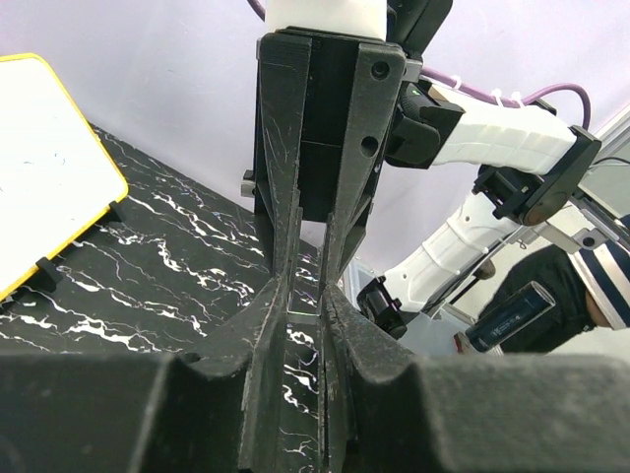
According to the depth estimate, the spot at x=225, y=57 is 68 centimeters from the camera.
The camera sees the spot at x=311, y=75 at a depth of 18 centimeters.
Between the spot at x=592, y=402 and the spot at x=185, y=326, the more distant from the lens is the spot at x=185, y=326.
